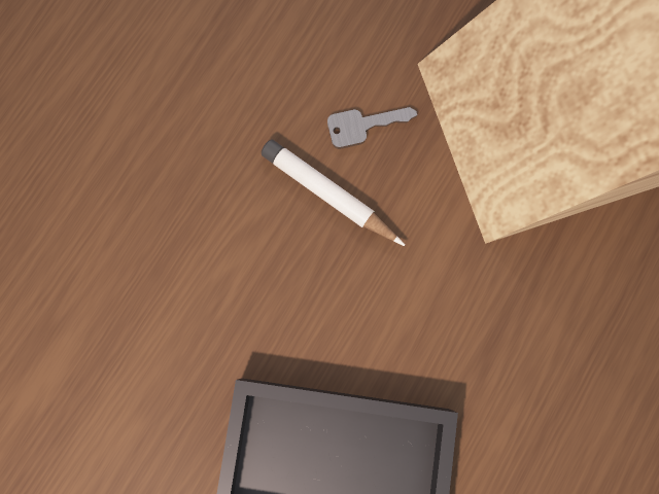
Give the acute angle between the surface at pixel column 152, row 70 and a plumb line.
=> 90 degrees
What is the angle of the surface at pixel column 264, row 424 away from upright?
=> 90 degrees
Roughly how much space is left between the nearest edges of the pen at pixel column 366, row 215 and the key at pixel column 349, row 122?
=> 0.02 metres
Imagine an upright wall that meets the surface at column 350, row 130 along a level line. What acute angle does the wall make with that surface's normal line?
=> 0 degrees
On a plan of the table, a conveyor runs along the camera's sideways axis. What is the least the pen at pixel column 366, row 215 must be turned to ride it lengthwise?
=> 36 degrees
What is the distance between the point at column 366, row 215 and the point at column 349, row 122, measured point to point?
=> 0.05 metres
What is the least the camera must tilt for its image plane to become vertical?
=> 81 degrees
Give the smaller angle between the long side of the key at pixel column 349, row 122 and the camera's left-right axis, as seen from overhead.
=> 13 degrees
